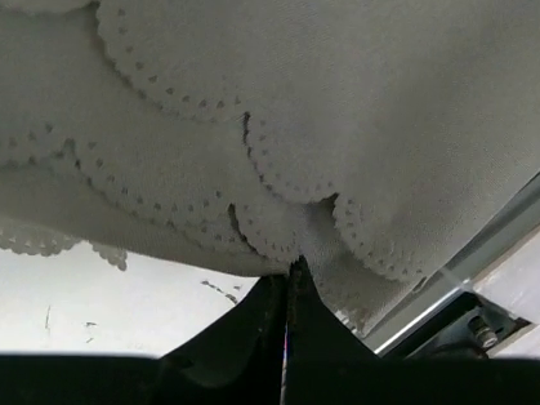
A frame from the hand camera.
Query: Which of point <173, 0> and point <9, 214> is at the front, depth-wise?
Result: Point <173, 0>.
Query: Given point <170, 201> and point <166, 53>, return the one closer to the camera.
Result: Point <166, 53>.
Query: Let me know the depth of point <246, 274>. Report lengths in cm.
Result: 14.9 cm.
